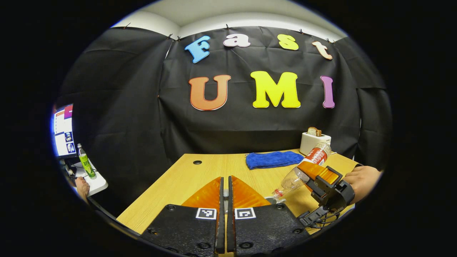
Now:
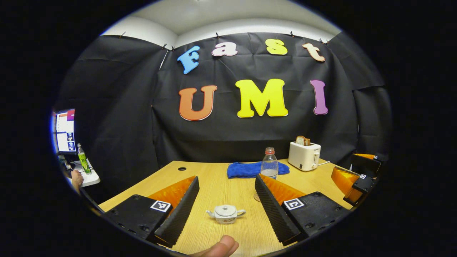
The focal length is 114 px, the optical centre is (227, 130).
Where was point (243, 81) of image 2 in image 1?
[258, 72]
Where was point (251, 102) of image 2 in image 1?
[266, 93]
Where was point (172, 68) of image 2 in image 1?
[179, 57]
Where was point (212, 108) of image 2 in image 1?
[227, 98]
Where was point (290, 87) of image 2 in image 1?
[302, 81]
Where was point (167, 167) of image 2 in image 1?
[180, 161]
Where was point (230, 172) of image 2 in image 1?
[250, 163]
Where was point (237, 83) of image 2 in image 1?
[252, 74]
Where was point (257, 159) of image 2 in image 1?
[270, 149]
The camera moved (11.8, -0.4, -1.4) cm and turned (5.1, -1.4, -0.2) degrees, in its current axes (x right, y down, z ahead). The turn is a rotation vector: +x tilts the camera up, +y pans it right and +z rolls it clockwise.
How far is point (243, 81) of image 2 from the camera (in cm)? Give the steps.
Same point in image 1: (258, 72)
Lens distortion: too large to triangulate
Estimated depth: about 72.4 cm
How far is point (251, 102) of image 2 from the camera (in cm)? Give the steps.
Same point in image 1: (266, 93)
Lens distortion: too large to triangulate
Estimated depth: about 72.0 cm
